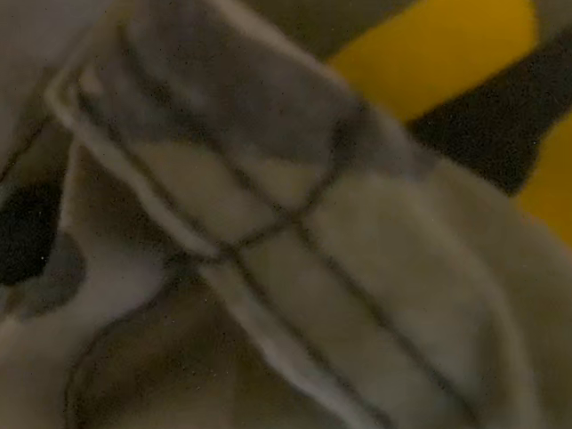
Let me know the depth of pixel (15, 29).
A) 158 millimetres B) 66 millimetres C) 102 millimetres
Answer: B
how far away is pixel (371, 57) from pixel (514, 3)
[millimetres]
Answer: 15 millimetres
Is pixel (510, 115) at less than 200 millimetres from the camera?
A) No B) Yes
Answer: B
From where this photo was taken, how far away is pixel (371, 57)?
A) 79 millimetres B) 171 millimetres
Answer: A
what depth is pixel (514, 3) at
A) 79 millimetres B) 46 millimetres
Answer: A
